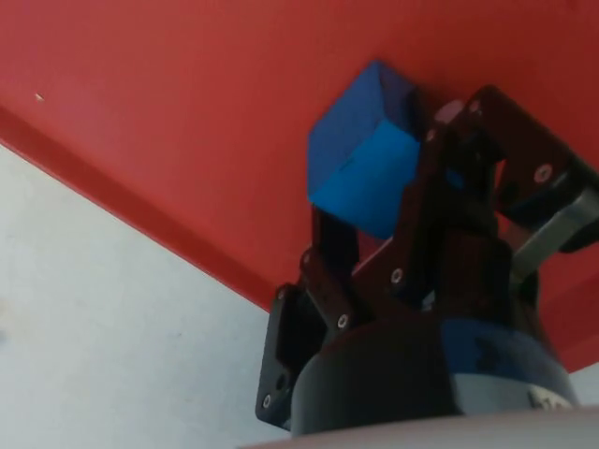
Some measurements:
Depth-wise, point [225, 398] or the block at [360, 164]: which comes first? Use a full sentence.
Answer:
In this photo, of point [225, 398] and the block at [360, 164], the one closer to the camera is the block at [360, 164].
